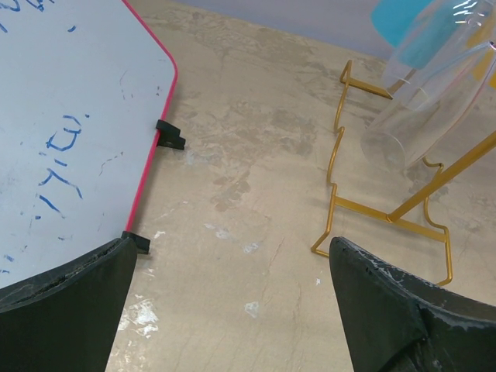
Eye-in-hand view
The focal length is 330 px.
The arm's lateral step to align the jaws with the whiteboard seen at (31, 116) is 18 centimetres left.
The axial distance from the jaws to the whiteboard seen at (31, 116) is 15 centimetres.
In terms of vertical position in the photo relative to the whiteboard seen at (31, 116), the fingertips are further down.
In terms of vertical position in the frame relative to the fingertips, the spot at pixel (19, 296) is further down.
